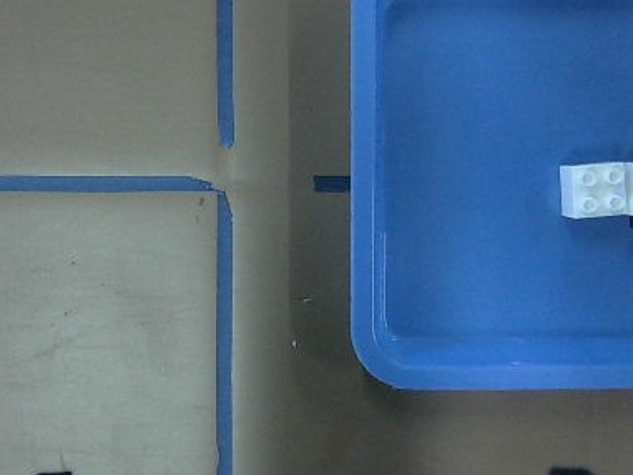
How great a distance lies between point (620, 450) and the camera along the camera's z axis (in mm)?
522

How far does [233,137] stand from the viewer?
482 mm

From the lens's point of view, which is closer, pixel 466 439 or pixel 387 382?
pixel 387 382

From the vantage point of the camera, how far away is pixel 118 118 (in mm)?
477

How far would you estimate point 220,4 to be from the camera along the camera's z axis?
1.546 feet

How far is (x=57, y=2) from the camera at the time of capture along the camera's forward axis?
0.47 m

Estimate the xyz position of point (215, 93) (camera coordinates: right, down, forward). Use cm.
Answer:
(-6.4, -9.1, 47.8)

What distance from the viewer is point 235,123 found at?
1.580 feet

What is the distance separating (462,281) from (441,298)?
0.057 feet

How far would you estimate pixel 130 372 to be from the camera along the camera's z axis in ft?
1.63

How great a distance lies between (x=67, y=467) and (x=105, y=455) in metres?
0.03

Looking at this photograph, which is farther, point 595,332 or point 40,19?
point 595,332

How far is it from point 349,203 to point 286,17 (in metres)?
0.12

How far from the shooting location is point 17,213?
0.48 metres

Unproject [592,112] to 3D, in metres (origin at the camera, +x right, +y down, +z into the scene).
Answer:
(0.173, -0.079, 0.494)

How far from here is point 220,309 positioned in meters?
0.49

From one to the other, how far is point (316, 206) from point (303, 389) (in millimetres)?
119

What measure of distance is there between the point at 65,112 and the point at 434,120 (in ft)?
0.77

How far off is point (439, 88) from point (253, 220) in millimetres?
143

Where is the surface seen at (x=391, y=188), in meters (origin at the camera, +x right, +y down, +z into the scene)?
(0.047, -0.031, 0.490)

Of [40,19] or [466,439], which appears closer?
[40,19]
